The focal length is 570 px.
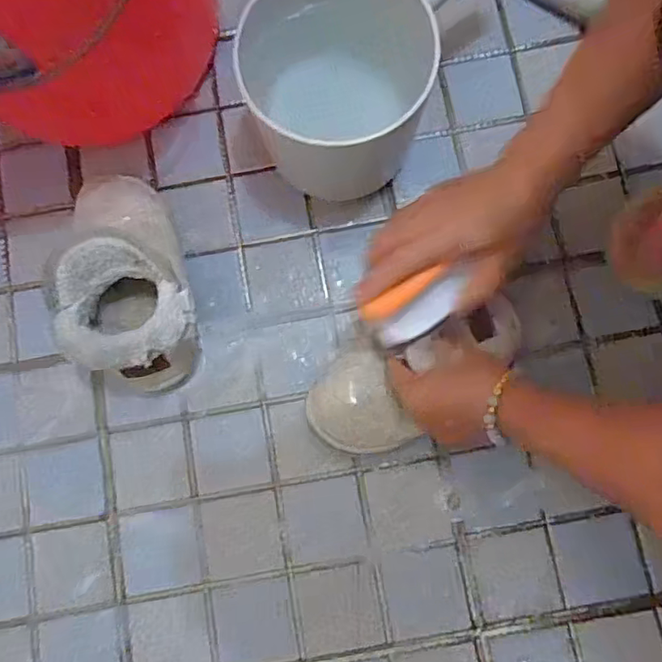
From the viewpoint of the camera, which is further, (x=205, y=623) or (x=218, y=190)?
(x=218, y=190)

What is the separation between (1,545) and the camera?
499 mm

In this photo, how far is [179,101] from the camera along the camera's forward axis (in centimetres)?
55.6

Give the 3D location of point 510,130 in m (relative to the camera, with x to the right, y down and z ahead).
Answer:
(0.175, -0.196, 0.553)

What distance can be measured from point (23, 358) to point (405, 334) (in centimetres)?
36.0

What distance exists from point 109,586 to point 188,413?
16.1 cm

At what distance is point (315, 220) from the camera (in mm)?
543

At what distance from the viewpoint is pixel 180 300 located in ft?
1.429

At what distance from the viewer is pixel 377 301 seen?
1.343ft

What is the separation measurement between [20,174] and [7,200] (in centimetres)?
2.9

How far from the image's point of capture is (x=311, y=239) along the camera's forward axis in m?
0.542

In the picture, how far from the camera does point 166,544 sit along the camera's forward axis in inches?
19.62

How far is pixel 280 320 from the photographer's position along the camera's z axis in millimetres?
535

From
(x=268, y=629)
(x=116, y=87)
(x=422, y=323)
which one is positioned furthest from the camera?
(x=116, y=87)

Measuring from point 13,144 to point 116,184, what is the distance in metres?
0.118

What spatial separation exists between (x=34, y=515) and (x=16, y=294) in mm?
204

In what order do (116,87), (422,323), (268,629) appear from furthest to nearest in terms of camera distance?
1. (116,87)
2. (268,629)
3. (422,323)

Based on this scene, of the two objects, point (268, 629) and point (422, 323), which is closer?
point (422, 323)

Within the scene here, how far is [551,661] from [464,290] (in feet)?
1.055

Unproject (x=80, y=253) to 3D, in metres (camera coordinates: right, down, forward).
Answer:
(-0.194, -0.060, 0.439)

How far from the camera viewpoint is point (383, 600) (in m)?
0.486

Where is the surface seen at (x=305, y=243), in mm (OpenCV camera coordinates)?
(-24, -84, 542)

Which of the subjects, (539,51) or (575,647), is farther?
(539,51)
